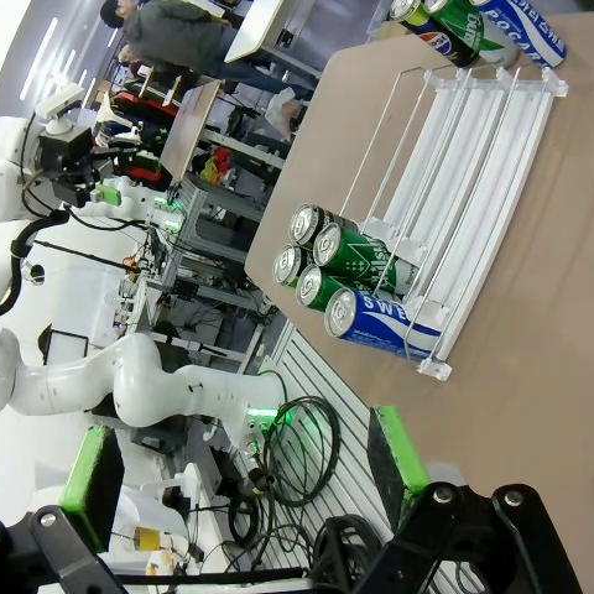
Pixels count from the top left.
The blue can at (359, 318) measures 0.049m across.
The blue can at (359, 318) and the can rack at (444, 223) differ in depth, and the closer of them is the blue can.
